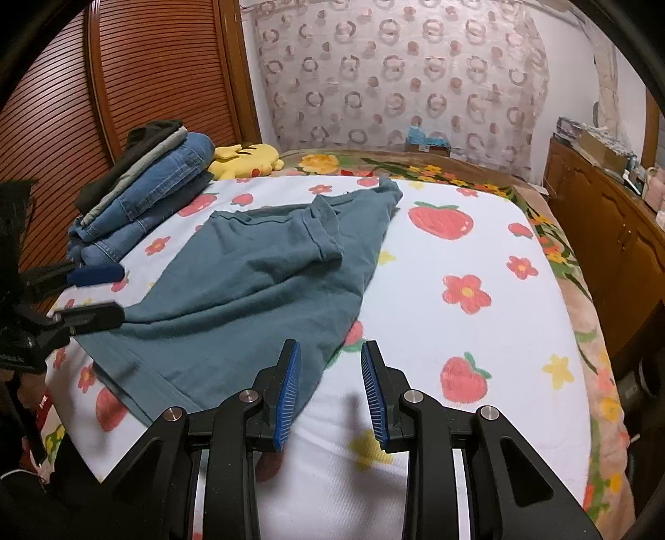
Q1. I'd like the distance from the camera to the spot at <183, 170>. Use cm. Answer in a sentence.
A1. The distance from the camera to the spot at <183, 170> is 33.7cm.

Q2. Of the spot at <246, 209> and the spot at <417, 276>, which has the smaller depth? Answer in a sentence.
A2. Comparing the spot at <246, 209> with the spot at <417, 276>, the nearer to the camera is the spot at <417, 276>.

Q3. What's the distance to the spot at <375, 88> from the camera position? Use cm. Answer in a sentence.
A3. The distance between the lens and the spot at <375, 88> is 152.1cm.

Q4. What's the as-the-crow-flies distance from the spot at <417, 276> to the spot at <375, 88>? Use cm. Answer in a sentence.
A4. Measured in 3D, the distance from the spot at <417, 276> to the spot at <375, 88> is 192.0cm.

Q5. depth of the spot at <205, 287> relative to the spot at <239, 483>, how much more
Use cm. Answer in a sentence.
A5. The camera's distance to the spot at <205, 287> is greater than its distance to the spot at <239, 483> by 15.7cm.

Q6. Could you work out the distance between the spot at <183, 170> and the spot at <522, 95>? Use cm. Tell me briefly.
A6. Straight-line distance, the spot at <183, 170> to the spot at <522, 95>: 208.2cm.

Q7. I'd like the distance from the camera to the spot at <522, 95>. Use cm. Answer in a sentence.
A7. Seen from the camera, the spot at <522, 95> lies at a depth of 113.0cm.

